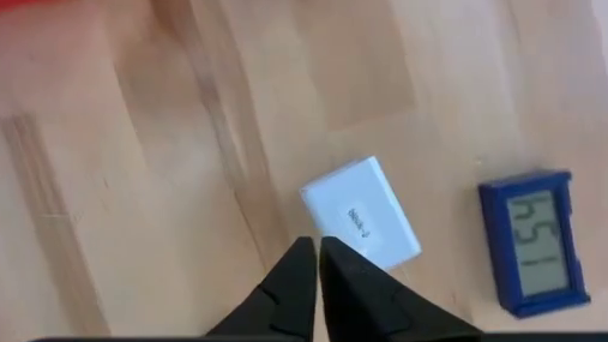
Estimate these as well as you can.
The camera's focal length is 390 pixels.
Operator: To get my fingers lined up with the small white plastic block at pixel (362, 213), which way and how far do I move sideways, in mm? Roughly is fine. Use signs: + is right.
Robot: 22
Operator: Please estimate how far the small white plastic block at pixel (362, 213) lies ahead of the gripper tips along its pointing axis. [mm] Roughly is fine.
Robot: 59
